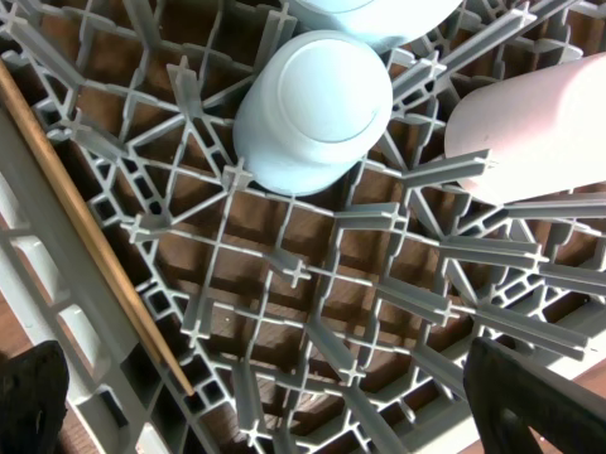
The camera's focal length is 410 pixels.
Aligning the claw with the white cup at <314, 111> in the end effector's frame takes 0.9 in right and 1.7 in up.
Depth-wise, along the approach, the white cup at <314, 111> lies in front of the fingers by 4.0 in.
